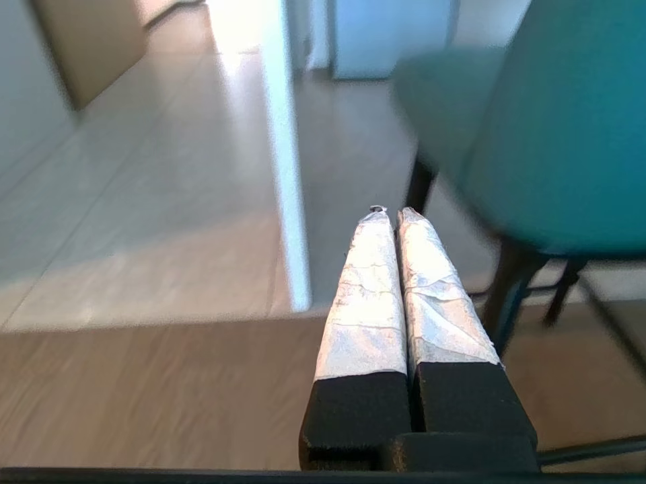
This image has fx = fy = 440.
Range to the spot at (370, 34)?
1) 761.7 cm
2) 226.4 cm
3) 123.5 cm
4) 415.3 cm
2) 226.4 cm
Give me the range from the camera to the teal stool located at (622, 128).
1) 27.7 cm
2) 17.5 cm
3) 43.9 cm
1) 27.7 cm
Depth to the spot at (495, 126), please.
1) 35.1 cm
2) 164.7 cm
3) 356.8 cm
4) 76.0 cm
1) 35.1 cm
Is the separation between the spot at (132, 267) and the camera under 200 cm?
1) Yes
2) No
1) Yes
